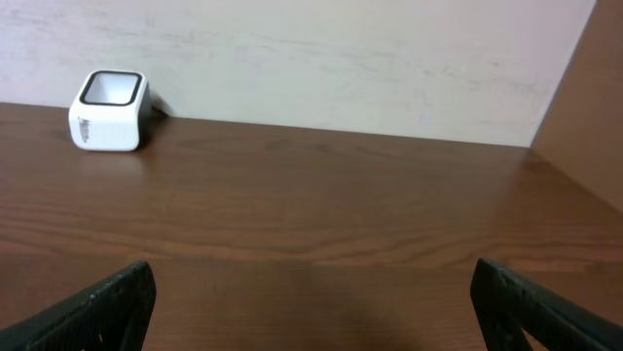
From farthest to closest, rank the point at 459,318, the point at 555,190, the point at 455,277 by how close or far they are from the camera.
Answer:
the point at 555,190
the point at 455,277
the point at 459,318

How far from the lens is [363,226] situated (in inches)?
14.24

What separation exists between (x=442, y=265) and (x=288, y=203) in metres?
0.183

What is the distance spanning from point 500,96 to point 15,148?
77.1 centimetres

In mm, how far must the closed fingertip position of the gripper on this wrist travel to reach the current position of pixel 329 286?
202

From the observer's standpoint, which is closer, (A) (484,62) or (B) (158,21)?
(B) (158,21)

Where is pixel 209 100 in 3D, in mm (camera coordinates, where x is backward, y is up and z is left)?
(-558, 130, 175)

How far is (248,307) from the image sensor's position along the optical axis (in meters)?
0.258

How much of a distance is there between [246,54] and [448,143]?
398 millimetres

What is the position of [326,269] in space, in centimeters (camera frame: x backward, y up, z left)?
(-30.1, -9.1, -1.7)

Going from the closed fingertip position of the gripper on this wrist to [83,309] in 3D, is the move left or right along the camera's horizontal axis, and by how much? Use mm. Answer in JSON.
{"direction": "left", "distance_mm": 49}

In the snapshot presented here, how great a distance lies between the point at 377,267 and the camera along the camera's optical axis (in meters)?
0.311

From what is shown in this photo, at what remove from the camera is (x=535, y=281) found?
1.038ft

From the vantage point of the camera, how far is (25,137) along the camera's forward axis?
0.454m

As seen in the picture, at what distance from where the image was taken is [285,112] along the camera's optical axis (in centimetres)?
57.3

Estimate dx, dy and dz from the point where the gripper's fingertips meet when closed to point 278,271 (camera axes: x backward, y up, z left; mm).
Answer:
(-198, -55, 27)

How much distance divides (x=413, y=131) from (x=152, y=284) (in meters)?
0.573

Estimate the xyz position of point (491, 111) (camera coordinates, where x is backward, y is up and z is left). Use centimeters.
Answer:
(-58.5, 11.7, -34.0)

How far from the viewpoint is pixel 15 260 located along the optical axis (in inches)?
10.76

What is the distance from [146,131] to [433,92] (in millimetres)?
495

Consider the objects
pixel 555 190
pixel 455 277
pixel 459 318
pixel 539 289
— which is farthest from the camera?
pixel 555 190

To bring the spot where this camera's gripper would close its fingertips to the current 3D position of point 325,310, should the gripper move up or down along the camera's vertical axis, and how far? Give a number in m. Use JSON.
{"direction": "down", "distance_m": 0.079}

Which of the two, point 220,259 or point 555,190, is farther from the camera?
point 555,190

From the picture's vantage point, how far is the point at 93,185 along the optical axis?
37.5 cm

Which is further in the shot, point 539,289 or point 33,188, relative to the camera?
point 33,188

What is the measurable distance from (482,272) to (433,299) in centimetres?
22.1

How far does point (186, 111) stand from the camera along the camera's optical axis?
1.857 ft
